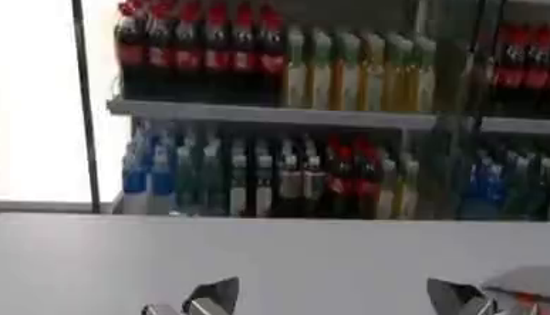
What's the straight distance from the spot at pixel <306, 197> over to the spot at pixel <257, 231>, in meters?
Around 0.84 meters.
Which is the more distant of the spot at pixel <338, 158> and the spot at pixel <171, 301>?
The more distant is the spot at pixel <338, 158>.
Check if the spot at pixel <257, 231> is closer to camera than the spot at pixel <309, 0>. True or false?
true
